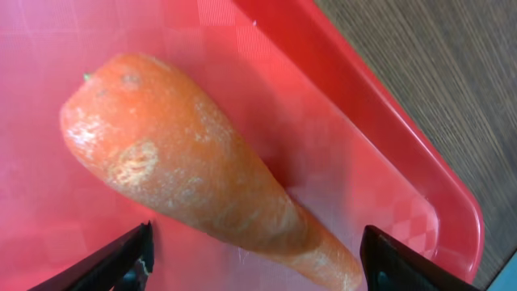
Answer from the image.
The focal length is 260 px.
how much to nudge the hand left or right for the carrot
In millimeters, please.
24 millimetres to the left

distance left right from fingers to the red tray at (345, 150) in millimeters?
41 millimetres to the right

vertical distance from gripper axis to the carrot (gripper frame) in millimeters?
48 millimetres up

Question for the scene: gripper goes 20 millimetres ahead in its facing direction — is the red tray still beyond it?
yes

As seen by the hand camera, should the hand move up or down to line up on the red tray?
up

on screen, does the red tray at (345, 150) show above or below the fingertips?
above

